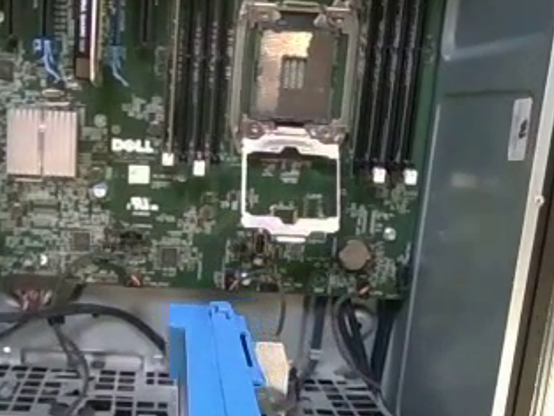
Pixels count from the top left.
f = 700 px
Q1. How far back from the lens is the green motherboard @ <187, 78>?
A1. 45.3 cm

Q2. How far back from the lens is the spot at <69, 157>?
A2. 44.1 cm

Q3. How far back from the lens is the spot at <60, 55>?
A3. 44.0 cm

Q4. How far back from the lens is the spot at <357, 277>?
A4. 49.7 cm

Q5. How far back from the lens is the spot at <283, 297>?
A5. 49.2 cm

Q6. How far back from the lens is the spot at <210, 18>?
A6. 45.1 cm

